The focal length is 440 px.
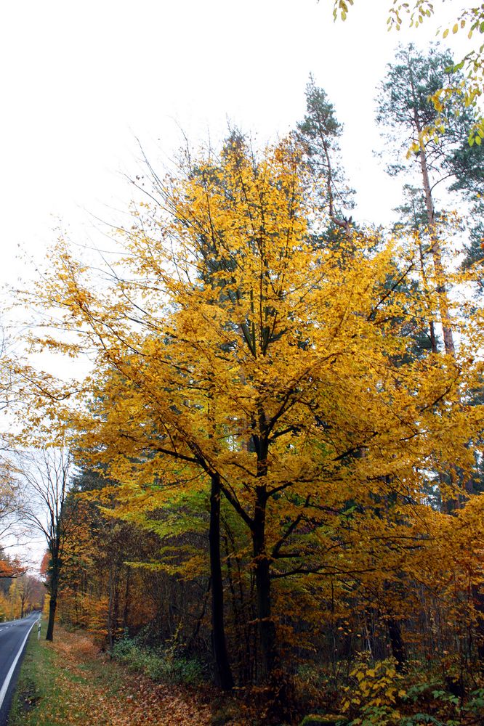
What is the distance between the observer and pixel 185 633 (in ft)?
41.2

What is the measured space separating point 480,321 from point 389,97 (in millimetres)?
9770

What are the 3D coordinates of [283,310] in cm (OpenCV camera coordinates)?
(51, -66, 550)

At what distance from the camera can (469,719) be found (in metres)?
4.30

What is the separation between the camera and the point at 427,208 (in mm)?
10945

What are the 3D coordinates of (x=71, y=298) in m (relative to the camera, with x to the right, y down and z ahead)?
(-1.85, -0.70, 4.80)

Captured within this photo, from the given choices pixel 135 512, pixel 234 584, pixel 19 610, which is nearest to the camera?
pixel 135 512

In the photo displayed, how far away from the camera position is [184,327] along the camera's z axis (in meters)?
4.97

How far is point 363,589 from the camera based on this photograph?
593 centimetres

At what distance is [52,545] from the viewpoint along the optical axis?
21375 mm

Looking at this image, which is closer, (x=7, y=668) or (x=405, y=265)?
(x=405, y=265)

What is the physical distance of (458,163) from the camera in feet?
37.3

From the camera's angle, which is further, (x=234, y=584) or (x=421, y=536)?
(x=234, y=584)

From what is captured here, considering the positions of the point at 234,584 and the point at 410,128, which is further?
the point at 410,128

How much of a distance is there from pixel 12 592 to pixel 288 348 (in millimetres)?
82078

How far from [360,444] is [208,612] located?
975 cm

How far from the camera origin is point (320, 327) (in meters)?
5.55

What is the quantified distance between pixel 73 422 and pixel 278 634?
4807 millimetres

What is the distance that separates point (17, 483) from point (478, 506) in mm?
15246

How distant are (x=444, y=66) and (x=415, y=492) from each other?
11.4 m

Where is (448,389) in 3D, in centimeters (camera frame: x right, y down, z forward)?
(214, 27, 458)

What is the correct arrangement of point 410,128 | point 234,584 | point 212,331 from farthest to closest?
1. point 410,128
2. point 234,584
3. point 212,331

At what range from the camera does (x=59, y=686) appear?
10.1m
